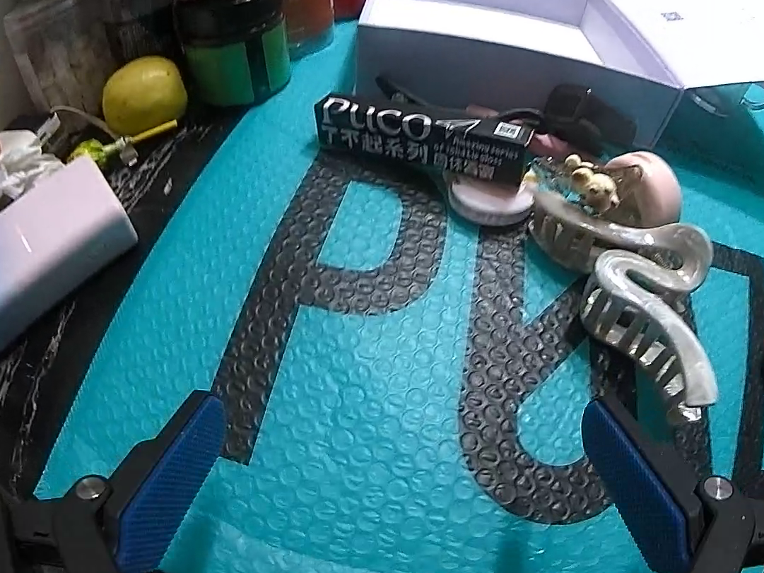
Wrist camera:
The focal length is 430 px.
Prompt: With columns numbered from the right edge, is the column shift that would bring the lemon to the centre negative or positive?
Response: Negative

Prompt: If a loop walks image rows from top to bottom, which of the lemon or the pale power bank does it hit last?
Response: The pale power bank

